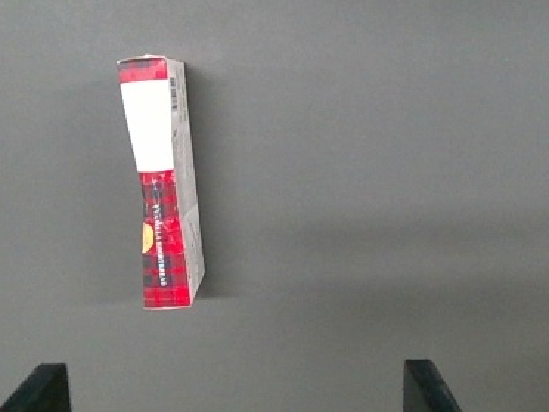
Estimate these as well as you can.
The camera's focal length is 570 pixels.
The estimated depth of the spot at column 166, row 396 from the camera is 0.597 m.
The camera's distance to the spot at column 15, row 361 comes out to 0.590 m.
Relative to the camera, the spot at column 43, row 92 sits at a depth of 0.526 m.
